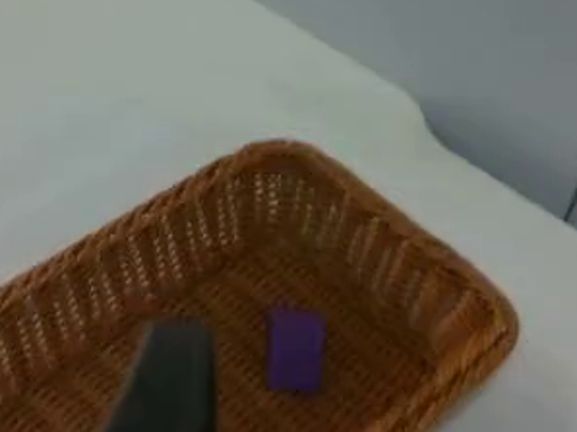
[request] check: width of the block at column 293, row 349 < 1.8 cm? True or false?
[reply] false
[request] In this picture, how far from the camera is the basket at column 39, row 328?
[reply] 64.5 cm
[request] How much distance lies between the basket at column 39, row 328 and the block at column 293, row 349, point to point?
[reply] 14.1 cm
